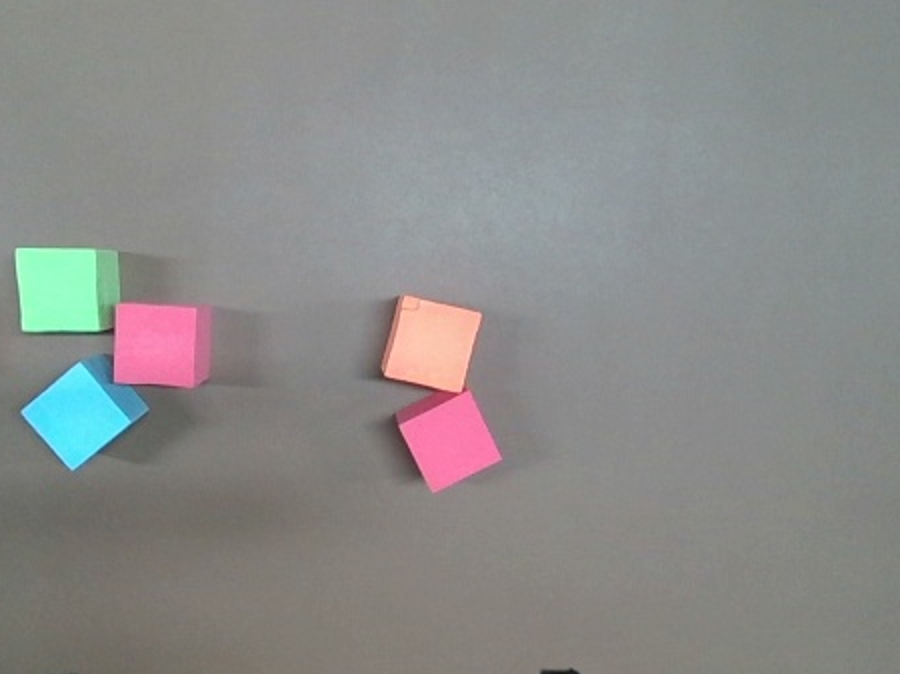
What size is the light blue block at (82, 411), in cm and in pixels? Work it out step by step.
Physical span: about 6.9 cm
Opposite edges: (45, 441), (117, 384)
Span in pixels = sqrt((117 - 45)^2 + (441 - 384)^2) = 92 px
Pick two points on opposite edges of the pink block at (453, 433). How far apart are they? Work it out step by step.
Physical span: about 5.9 cm
Opposite edges: (412, 454), (482, 420)
Span in pixels = sqrt((482 - 412)^2 + (454 - 420)^2) = 78 px
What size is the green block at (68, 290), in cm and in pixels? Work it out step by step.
Physical span: about 7.1 cm
Opposite edges: (19, 290), (119, 290)
Span in pixels = 119 - 19 = 100 px
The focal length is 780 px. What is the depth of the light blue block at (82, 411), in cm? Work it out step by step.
Depth = focal length * physical span / span in pixels = 780 * 6.9 / 92 = 58.5 cm
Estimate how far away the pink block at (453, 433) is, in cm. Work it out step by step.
Depth = focal length * physical span / span in pixels = 780 * 5.9 / 78 = 59.0 cm
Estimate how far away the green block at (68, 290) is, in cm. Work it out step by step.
Depth = focal length * physical span / span in pixels = 780 * 7.1 / 100 = 55.4 cm
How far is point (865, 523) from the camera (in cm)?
65.9
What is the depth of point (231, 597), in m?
0.665
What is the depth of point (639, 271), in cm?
62.2
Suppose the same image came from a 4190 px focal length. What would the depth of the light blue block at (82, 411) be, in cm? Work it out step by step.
Depth = focal length * physical span / span in pixels = 4190 * 6.9 / 92 = 314.2 cm
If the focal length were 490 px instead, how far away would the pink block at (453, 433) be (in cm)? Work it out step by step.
Depth = focal length * physical span / span in pixels = 490 * 5.9 / 78 = 37.1 cm
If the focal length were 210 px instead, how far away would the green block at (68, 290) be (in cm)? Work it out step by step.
Depth = focal length * physical span / span in pixels = 210 * 7.1 / 100 = 14.9 cm
